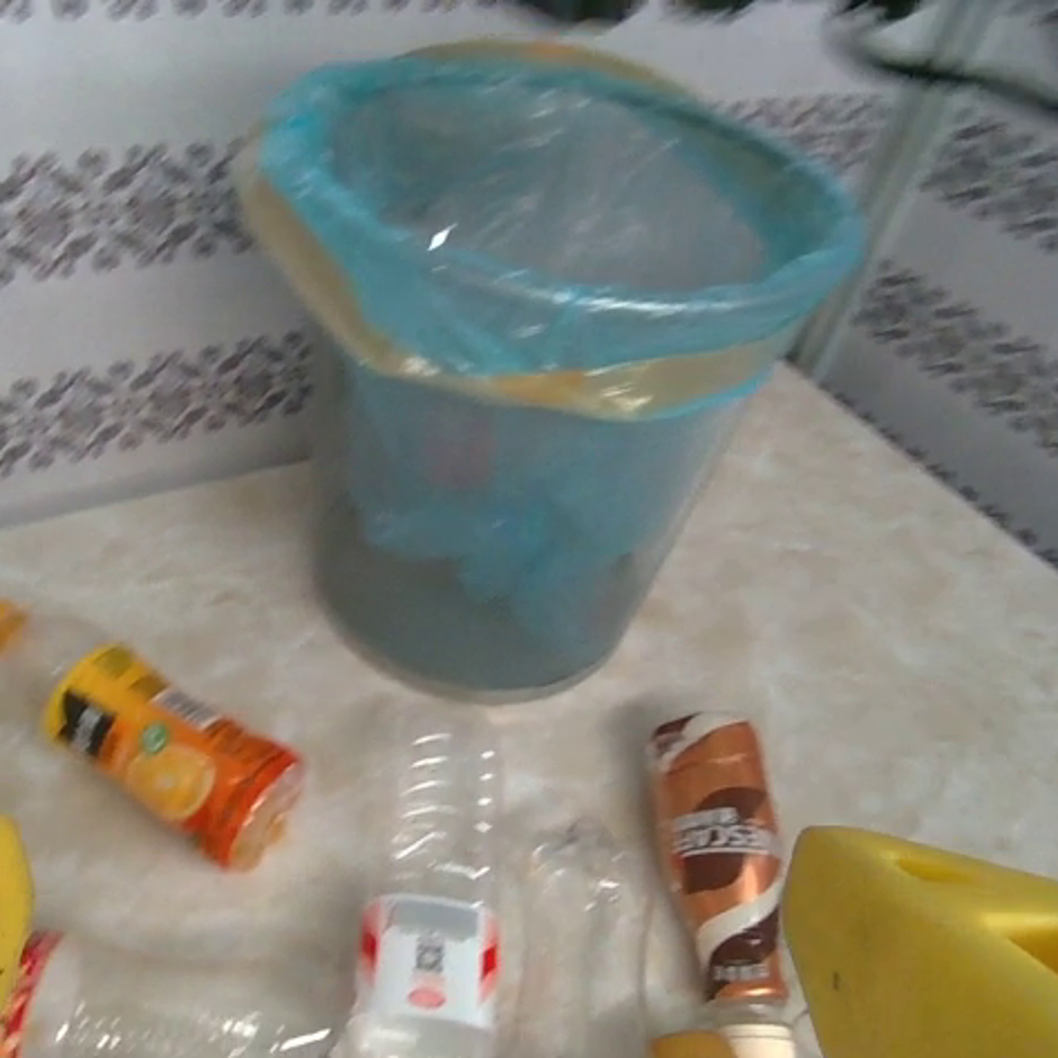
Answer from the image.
Can I get the width of the bin?
1. 6.7 cm 2. 52.5 cm 3. 26.4 cm 4. 13.2 cm
Answer: 3
What's the depth of the bottle at 224,783 in this frame?
1. 22.6 cm 2. 40.9 cm
Answer: 2
